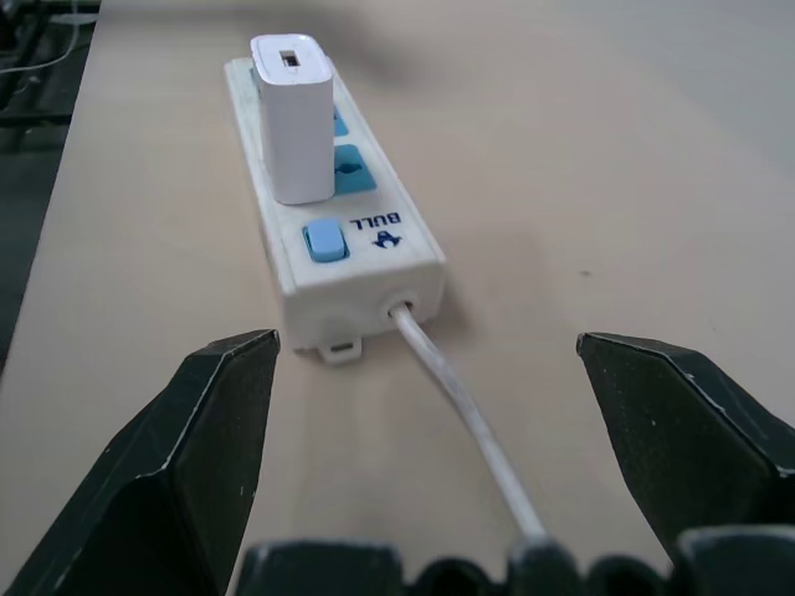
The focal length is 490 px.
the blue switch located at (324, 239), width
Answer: Approximately 1.2 centimetres.
